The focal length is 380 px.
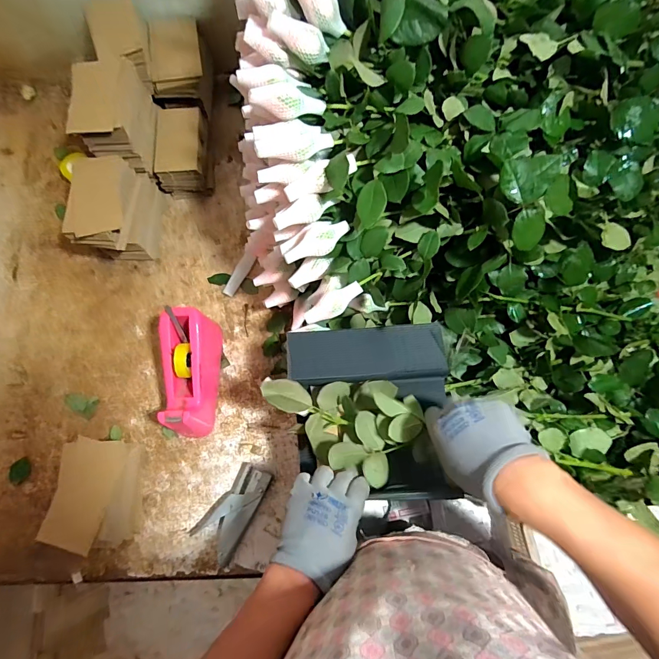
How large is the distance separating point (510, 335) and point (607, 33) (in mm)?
391

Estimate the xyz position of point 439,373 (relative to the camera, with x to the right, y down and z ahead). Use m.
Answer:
(0.148, 0.061, 0.509)

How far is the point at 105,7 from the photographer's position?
2.225 ft

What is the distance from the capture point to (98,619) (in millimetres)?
1032

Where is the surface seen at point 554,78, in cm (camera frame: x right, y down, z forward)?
(27.4, -30.4, 49.1)

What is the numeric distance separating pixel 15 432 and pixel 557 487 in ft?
2.604

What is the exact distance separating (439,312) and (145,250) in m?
0.523

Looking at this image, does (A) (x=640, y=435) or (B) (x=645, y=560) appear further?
(A) (x=640, y=435)

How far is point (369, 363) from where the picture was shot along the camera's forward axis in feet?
1.671

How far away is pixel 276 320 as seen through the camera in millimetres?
724

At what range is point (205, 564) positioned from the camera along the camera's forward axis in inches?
22.15

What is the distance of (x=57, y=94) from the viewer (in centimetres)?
84.5

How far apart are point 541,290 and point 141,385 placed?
0.696 m

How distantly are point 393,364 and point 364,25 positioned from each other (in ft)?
1.281

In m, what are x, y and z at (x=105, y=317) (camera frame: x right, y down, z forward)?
(-0.416, -0.020, 0.686)

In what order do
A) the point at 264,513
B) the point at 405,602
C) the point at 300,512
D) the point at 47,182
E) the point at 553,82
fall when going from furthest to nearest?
the point at 47,182
the point at 264,513
the point at 553,82
the point at 300,512
the point at 405,602

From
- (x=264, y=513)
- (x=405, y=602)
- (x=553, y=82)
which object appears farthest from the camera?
(x=264, y=513)

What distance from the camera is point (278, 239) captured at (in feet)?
1.641

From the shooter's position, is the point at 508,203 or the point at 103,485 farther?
the point at 103,485

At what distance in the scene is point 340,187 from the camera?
1.339ft

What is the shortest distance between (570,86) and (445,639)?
0.631 m

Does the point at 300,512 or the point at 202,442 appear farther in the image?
the point at 202,442

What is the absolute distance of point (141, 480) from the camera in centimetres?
59.2
